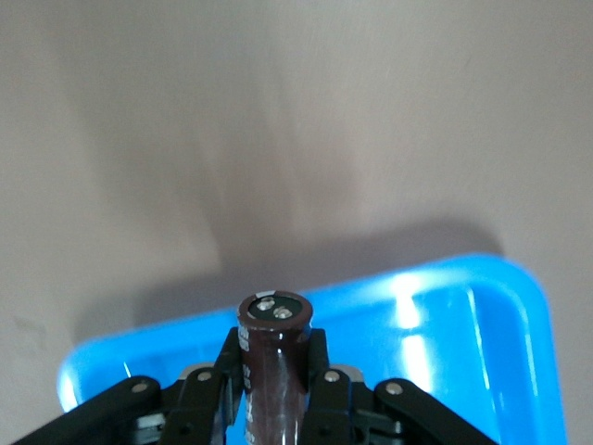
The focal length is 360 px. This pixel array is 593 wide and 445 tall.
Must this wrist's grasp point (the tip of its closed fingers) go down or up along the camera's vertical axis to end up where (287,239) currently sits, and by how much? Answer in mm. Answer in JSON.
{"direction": "up", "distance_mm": 55}

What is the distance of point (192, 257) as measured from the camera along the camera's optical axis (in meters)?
0.21

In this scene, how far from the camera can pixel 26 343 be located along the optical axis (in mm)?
228

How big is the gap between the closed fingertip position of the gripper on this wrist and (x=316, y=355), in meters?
0.04

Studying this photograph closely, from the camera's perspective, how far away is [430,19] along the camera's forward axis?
0.563 ft

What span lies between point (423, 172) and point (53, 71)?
20.3 centimetres

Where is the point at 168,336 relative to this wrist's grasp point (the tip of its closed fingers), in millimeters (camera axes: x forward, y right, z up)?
(15, -55, 7)

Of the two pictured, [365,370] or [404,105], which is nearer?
[404,105]

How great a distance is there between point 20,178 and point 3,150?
0.68 inches

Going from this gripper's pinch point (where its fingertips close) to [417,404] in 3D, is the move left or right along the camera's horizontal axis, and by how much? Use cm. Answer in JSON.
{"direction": "right", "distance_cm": 4.4}

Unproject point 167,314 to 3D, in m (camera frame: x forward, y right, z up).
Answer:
(0.217, -0.080, -0.053)

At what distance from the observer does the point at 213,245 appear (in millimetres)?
205

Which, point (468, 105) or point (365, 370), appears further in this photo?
point (365, 370)

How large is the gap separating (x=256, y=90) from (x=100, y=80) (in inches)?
3.28

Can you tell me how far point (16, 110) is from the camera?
0.20 meters

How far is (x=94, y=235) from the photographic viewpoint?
0.21 m

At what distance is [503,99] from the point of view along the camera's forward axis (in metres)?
0.18

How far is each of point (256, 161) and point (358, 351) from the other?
123mm

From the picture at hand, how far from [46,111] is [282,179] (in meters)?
0.13

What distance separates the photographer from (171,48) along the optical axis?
0.18 m

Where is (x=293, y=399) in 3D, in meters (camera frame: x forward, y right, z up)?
(0.143, -0.002, -0.069)

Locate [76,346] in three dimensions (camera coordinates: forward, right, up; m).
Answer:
(0.226, -0.142, -0.076)

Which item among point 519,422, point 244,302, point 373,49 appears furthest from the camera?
point 519,422

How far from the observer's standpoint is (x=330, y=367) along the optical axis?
127 mm

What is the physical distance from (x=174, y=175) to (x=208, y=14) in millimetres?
84

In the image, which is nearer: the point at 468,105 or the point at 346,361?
the point at 468,105

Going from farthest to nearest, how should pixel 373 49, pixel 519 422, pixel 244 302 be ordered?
1. pixel 519 422
2. pixel 373 49
3. pixel 244 302
